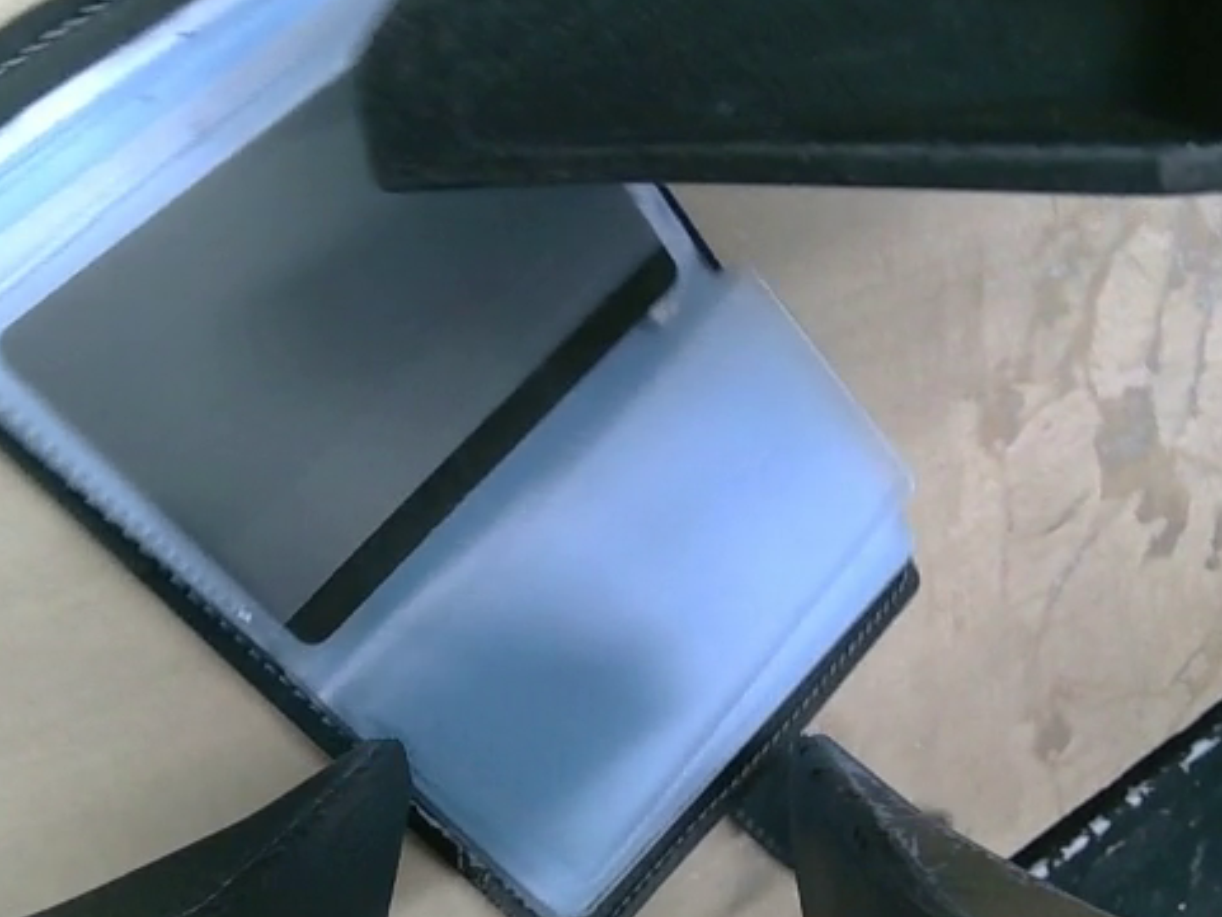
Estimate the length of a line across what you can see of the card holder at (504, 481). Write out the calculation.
Real size ≈ 15.8 cm
Opposite edges: (11, 25), (784, 739)
Size in the image = √((784 − 11)² + (739 − 25)²) = 1052 px
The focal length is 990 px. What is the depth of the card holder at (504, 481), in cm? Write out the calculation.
Depth = focal length × real size ÷ size in the image = 990 × 15.8 ÷ 1052 = 14.9 cm
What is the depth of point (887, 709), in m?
0.21
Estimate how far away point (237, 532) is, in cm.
13.8
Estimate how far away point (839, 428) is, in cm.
19.0
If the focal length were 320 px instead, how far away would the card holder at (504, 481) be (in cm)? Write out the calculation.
Depth = focal length × real size ÷ size in the image = 320 × 15.8 ÷ 1052 = 4.8 cm
